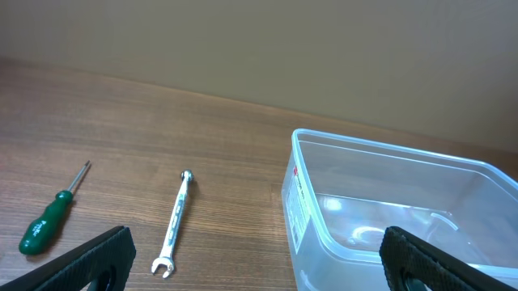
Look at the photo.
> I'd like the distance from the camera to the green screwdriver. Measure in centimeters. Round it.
24 cm
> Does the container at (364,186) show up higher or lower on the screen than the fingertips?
Higher
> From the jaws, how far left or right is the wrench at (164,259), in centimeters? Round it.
Left by 9 cm
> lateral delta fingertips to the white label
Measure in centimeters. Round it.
Right by 4 cm
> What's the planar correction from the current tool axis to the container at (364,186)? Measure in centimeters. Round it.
Right by 15 cm; down by 15 cm
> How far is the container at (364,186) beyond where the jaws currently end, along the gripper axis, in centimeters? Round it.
25 cm
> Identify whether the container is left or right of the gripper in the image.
Right
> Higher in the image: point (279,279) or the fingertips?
The fingertips
